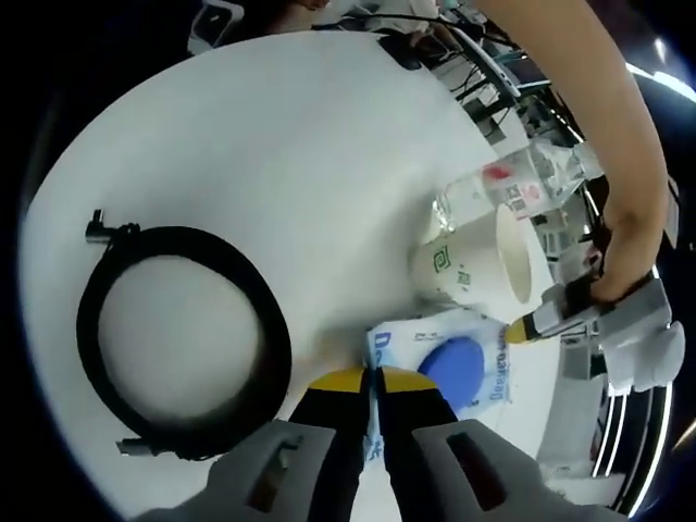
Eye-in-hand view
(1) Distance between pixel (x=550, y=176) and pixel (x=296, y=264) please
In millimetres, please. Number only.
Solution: 198
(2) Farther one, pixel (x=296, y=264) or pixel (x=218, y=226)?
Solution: pixel (x=296, y=264)
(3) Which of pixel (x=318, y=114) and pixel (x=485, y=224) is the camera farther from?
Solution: pixel (x=318, y=114)
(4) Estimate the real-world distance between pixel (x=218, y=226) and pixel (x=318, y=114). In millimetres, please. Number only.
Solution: 127
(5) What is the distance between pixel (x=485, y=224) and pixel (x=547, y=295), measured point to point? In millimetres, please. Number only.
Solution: 101
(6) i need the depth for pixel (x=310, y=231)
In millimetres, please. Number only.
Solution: 141
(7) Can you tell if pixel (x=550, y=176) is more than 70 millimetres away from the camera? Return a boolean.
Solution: True
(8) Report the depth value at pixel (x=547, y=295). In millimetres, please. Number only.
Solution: 155
